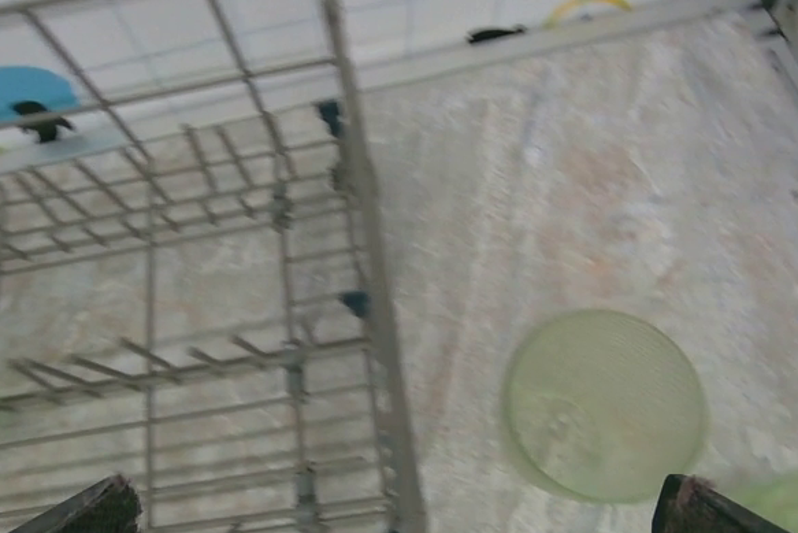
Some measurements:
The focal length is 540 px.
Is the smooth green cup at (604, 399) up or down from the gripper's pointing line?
down

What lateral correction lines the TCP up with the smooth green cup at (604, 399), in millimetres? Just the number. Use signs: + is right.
+86

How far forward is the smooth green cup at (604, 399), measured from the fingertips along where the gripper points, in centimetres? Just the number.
10.8

